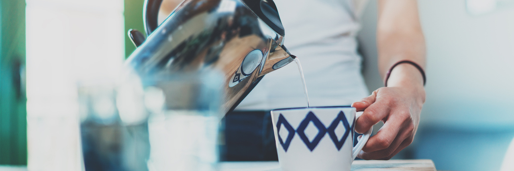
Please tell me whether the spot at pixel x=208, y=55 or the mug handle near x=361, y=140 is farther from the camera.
I think the mug handle near x=361, y=140.

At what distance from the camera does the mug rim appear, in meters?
The mug rim sits about 0.404m away.

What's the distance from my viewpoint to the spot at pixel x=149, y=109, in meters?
Estimated at 0.305m.

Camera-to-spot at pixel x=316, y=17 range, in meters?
The spot at pixel x=316, y=17 sits about 0.754m away.

